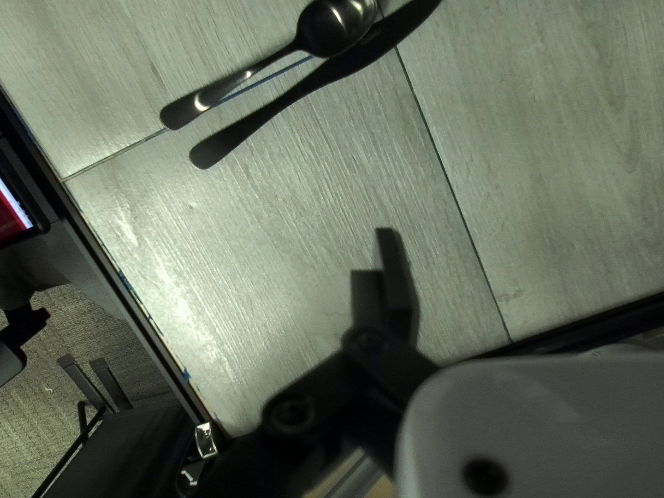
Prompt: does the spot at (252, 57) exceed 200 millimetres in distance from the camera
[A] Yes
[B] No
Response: [A]

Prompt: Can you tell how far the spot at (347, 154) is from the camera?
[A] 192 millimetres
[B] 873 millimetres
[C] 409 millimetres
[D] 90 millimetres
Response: [C]

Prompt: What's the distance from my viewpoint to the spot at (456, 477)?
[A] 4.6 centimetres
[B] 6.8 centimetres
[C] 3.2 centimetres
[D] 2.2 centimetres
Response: [B]

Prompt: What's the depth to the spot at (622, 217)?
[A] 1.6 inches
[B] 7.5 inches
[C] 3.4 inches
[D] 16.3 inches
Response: [D]

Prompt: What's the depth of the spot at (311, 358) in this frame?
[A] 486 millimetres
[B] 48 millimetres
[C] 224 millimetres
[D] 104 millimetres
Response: [A]

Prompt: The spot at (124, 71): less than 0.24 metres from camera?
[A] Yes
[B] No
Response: [B]

